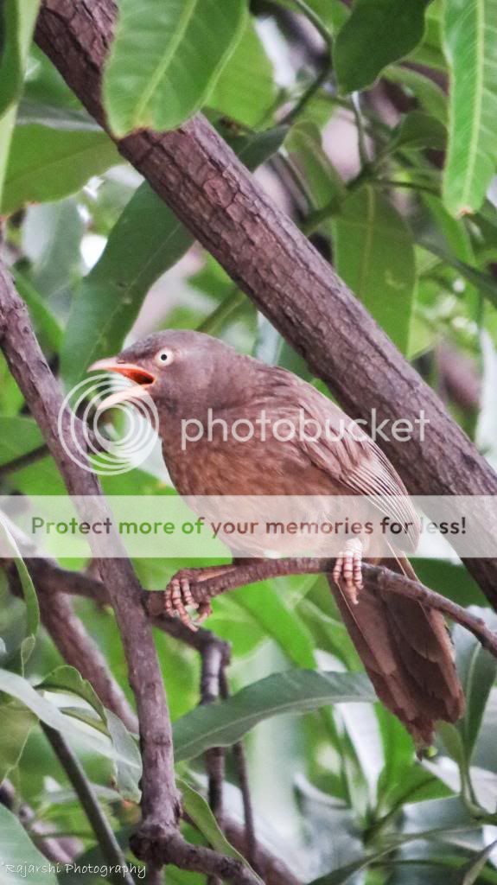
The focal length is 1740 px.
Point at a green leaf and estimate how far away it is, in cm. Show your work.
Position in the image: (121, 280)
Edges: (66, 382), (163, 204)
Span in the image = √((163 − 66)² + (382 − 204)²) = 203 px
Real span ≈ 10.2 cm
Distance from the camera = focal length × real span / span in the image = 1740 × 10.2 / 203 = 87.4 cm
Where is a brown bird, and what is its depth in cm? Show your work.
Position in the image: (296, 472)
Edges: (158, 334), (462, 709)
Span in the image = √((462 − 158)² + (709 − 334)²) = 483 px
Real span ≈ 21.3 cm
Distance from the camera = focal length × real span / span in the image = 1740 × 21.3 / 483 = 76.7 cm
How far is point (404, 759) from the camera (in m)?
0.976
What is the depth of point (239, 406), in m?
0.776
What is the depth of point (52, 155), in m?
0.920
